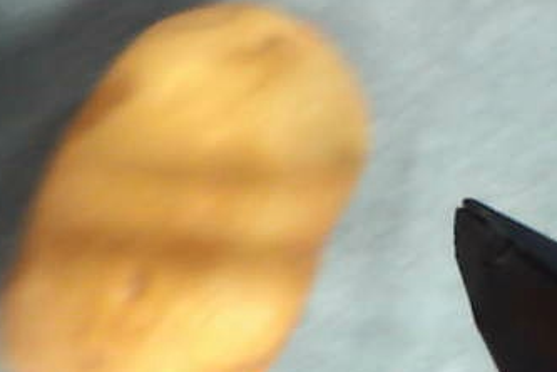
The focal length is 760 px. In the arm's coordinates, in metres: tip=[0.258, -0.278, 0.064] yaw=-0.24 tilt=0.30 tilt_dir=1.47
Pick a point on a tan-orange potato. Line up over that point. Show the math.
Tan-orange potato: at (186, 218)
Going straight down, the gripper lands at: (201, 228)
Error right in the image ≈ -0.002 m
Error up in the image ≈ 0.001 m
Image right, in the arm's axes = (cos(yaw), sin(yaw)) = (cos(-0.24), sin(-0.24)) = (0.971, -0.238)
Image up, in the arm's axes = (-sin(yaw), cos(yaw)) = (0.238, 0.971)
Move = error right × image right + error up × image up = -0.002 × (0.971, -0.238) + 0.001 × (0.238, 0.971) = (-0.002, 0.001) m
Goal = tip + move = (0.258, -0.278) + (-0.002, 0.001) = (0.256, -0.277) m
Distance to move = √((-0.002)² + 0.001²) = 0.002 m
Already lined up (within 0.02 m)? 0.002 < 0.02, so yes
